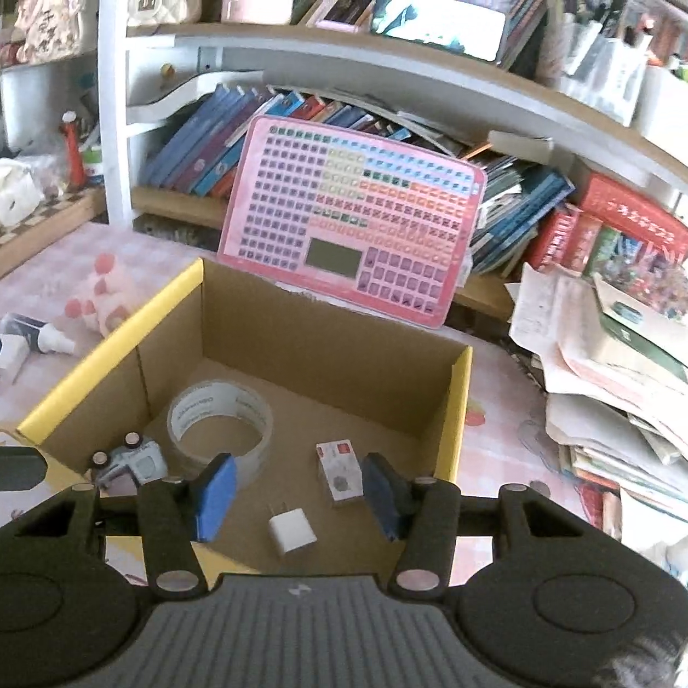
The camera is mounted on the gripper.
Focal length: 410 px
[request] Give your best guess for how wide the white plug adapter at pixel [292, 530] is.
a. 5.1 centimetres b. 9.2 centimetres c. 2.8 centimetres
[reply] c. 2.8 centimetres
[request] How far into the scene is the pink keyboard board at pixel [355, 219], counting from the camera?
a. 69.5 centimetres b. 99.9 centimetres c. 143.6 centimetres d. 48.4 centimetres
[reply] d. 48.4 centimetres
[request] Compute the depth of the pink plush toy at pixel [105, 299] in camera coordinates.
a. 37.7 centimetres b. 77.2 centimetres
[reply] a. 37.7 centimetres
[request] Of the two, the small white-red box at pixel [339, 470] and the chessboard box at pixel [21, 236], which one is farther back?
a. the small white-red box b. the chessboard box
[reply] b. the chessboard box
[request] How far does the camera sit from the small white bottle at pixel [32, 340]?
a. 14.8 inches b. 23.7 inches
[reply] a. 14.8 inches
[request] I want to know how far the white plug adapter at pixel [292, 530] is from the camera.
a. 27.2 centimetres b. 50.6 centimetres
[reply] a. 27.2 centimetres
